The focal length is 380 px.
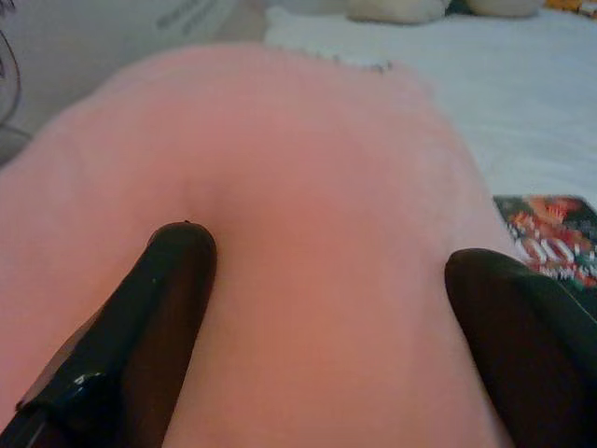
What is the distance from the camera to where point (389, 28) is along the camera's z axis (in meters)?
0.871

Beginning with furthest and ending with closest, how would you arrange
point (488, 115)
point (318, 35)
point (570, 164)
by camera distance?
point (318, 35), point (488, 115), point (570, 164)

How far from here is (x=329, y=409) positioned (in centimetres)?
7.4

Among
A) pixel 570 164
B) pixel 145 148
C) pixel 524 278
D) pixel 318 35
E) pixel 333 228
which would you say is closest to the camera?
pixel 524 278

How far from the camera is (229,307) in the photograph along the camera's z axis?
0.301ft

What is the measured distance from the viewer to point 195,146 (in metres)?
0.125

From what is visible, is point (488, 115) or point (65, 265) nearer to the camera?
point (65, 265)

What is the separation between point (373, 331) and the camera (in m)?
0.085

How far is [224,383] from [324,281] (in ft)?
0.104

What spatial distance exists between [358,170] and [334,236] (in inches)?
1.06

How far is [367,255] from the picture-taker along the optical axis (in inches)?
3.83

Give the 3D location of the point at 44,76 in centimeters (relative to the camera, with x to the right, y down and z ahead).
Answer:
(-16.5, -9.5, 24.0)

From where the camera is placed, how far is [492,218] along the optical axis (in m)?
0.130

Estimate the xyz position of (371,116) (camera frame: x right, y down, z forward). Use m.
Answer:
(0.025, -0.040, 0.140)

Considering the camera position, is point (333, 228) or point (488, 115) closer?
point (333, 228)

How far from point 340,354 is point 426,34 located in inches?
36.23

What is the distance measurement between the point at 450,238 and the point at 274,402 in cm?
6.6

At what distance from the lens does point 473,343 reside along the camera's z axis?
85 mm

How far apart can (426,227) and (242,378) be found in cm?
6.4

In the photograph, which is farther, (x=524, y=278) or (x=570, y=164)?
(x=570, y=164)

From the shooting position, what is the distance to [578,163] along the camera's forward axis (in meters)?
0.415

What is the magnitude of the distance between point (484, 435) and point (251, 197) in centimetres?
7.9

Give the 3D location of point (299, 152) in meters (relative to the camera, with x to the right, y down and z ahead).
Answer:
(-0.001, -0.023, 0.120)
